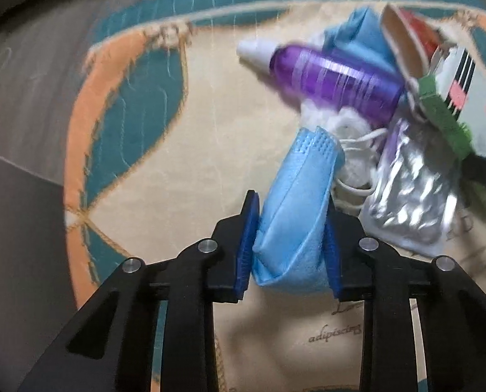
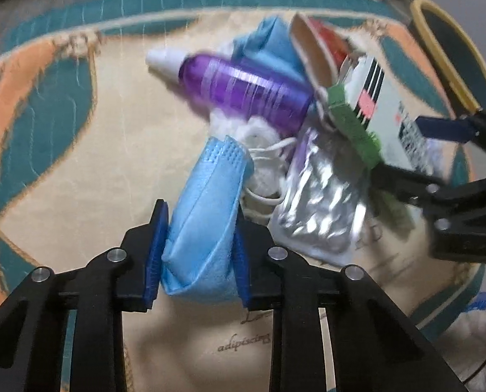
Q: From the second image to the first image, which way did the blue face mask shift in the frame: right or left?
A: right
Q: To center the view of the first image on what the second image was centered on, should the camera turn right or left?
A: right
